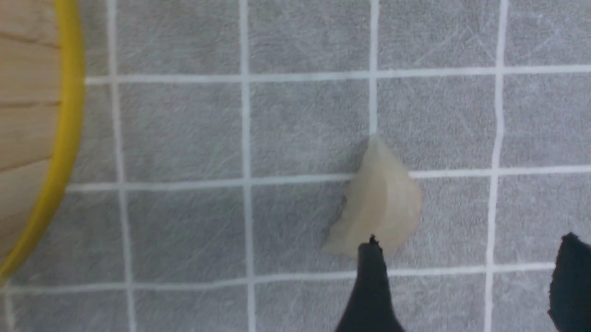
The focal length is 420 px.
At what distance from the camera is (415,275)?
0.583ft

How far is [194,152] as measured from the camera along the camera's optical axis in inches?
6.60

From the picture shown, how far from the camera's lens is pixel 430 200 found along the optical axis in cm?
17.4

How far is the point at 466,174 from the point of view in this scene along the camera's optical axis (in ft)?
0.566

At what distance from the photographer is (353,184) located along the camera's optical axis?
0.172 m

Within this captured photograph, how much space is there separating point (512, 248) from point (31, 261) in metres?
0.199

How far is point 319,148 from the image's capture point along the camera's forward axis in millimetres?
169

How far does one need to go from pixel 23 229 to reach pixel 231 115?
0.274 feet

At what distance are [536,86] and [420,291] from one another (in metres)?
0.096

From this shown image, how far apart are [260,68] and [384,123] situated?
0.054 metres

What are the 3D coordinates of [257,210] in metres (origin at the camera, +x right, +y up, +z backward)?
(-0.019, -0.015, -0.172)

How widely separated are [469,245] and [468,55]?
0.078 meters

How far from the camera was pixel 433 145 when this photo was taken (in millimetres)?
171

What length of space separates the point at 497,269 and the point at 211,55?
0.482ft

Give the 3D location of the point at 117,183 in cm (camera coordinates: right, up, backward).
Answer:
(-7.5, -0.4, -16.8)

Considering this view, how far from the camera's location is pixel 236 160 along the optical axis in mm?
169

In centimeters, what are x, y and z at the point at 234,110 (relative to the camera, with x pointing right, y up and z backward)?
(-2.8, 2.5, -16.6)

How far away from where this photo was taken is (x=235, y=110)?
0.166 metres
